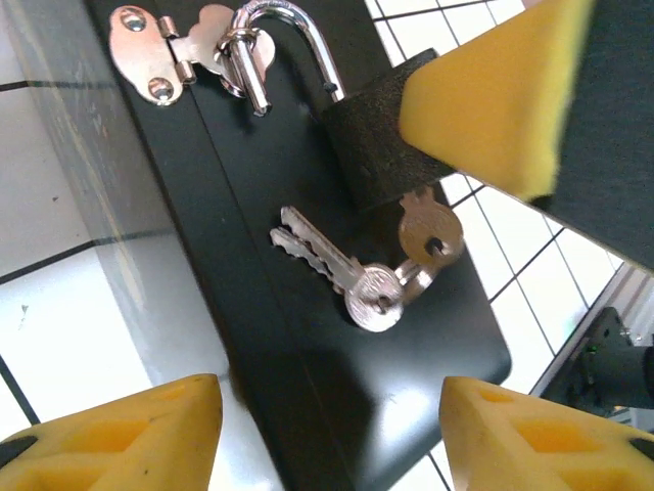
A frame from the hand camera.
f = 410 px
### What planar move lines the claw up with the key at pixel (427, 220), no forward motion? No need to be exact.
3 centimeters right and 3 centimeters up.

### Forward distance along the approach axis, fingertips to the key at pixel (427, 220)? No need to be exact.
3 centimeters more.

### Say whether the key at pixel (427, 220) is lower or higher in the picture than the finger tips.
The key at pixel (427, 220) is higher in the picture.

